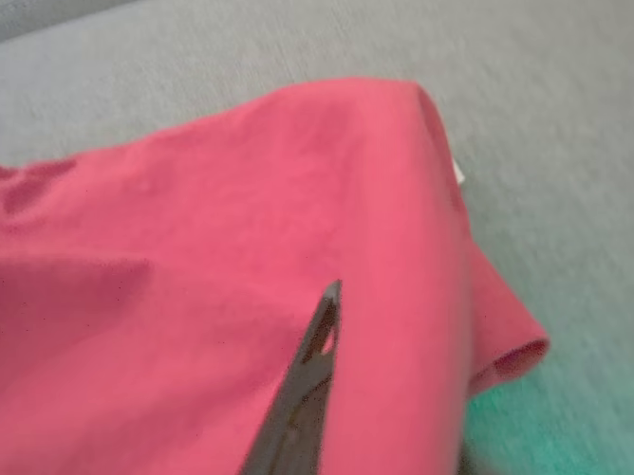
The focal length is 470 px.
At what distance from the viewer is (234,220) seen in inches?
4.93

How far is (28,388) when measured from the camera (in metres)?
0.112

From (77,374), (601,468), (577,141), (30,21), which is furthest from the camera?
(30,21)

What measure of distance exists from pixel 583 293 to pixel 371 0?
18.0cm

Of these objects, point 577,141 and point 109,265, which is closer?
point 109,265

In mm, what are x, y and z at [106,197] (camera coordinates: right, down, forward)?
(-58, -11, 136)

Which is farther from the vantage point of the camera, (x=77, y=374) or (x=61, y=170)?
(x=61, y=170)

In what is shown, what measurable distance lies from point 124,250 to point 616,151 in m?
0.148

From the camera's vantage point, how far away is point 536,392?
0.101 metres

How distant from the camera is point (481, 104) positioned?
0.162 meters

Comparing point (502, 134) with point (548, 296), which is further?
point (502, 134)

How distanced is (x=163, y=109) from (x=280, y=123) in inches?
3.17

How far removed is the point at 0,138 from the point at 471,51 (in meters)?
0.192

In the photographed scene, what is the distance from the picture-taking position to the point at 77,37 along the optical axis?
256 mm

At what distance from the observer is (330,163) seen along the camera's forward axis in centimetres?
12.0

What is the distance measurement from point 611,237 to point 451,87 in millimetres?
81

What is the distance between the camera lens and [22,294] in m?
0.115

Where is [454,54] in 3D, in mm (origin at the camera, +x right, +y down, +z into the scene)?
(55, -73, 186)

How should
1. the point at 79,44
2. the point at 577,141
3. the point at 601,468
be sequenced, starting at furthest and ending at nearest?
1. the point at 79,44
2. the point at 577,141
3. the point at 601,468

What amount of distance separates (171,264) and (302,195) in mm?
37

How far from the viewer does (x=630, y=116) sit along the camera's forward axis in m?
0.148

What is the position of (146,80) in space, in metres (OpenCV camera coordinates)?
(-0.073, -0.068, 0.210)

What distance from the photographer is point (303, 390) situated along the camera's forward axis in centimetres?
7.2
